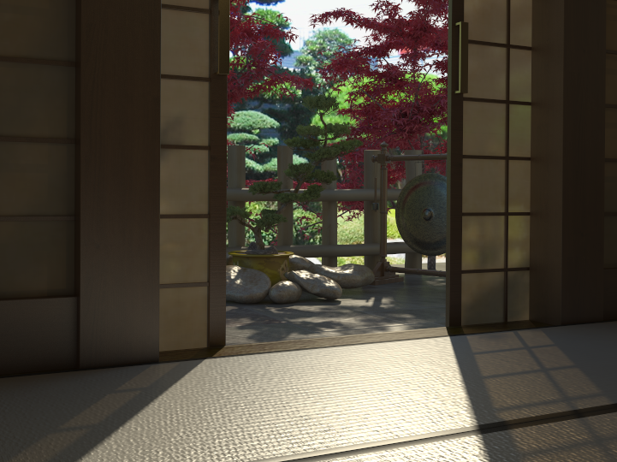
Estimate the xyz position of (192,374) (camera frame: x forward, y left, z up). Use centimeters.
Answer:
(233, 36, -44)

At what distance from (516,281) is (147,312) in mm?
1776

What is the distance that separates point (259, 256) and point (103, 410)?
2.94 metres

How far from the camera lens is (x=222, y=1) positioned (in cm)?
270

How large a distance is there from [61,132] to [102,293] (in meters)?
0.54

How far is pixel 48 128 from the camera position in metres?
2.39

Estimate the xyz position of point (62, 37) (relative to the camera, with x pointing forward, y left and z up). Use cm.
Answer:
(240, 79, 63)

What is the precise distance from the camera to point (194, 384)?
2.21 metres

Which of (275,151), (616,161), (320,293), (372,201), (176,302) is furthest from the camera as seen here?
(275,151)

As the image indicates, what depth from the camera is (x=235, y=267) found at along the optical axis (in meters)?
4.78

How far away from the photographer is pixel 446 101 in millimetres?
6990

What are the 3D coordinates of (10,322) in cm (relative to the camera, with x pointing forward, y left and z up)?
(232, 92, -28)

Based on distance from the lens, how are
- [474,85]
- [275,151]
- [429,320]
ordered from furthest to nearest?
[275,151] > [429,320] > [474,85]

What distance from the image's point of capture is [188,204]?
2737mm

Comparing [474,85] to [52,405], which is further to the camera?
[474,85]

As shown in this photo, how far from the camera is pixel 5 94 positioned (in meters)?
2.32

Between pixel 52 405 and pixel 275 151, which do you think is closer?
pixel 52 405

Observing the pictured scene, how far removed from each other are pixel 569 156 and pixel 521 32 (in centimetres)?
61

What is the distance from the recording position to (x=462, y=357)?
2641 mm

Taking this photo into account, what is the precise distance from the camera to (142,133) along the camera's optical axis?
244cm

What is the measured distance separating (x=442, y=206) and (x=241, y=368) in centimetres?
319

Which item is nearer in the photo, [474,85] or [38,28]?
[38,28]

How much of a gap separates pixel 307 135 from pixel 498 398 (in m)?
3.08
